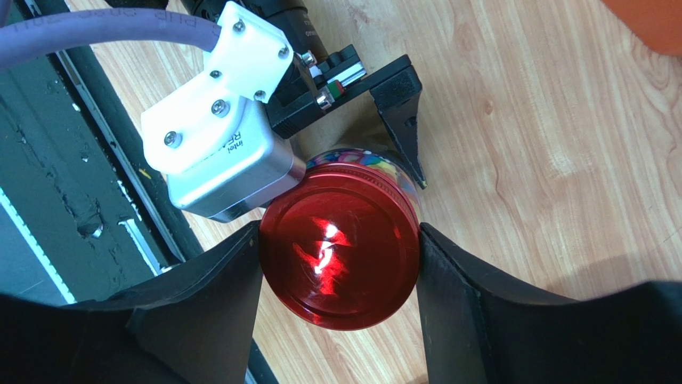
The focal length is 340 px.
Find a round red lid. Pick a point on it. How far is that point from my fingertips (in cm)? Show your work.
Where the fingertips would meet: pixel (335, 230), depth ≈ 14.9 cm
Round red lid: pixel (340, 260), depth ≈ 13.0 cm
Ahead = object depth − fingertip depth = 13.0 − 14.9 = -1.9 cm
Right of the fingertips ≈ 0.2 cm
Down from the fingertips ≈ 0.9 cm
Distance = √(ahead² + right² + down²) = √((-1.9)² + 0.2² + 0.9²) = 2.1 cm
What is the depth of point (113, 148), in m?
0.313
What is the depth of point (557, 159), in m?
0.241
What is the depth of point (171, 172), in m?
0.118
